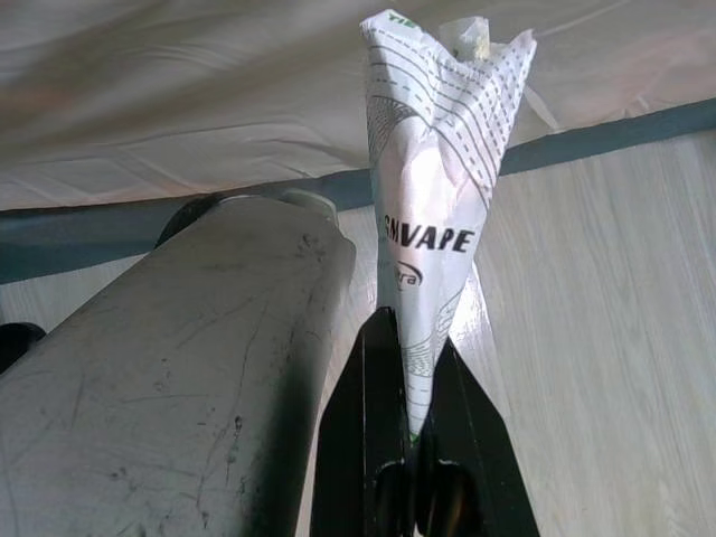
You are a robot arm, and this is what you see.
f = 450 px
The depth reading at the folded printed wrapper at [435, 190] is 6.2cm.
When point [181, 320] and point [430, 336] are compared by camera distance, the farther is point [181, 320].
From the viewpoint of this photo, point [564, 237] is 55.2cm away.
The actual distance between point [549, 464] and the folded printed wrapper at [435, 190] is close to 58.9cm.
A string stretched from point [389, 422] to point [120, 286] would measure 8.0cm.
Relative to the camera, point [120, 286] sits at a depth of 11.3cm.
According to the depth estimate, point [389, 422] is 6.8cm from the camera.
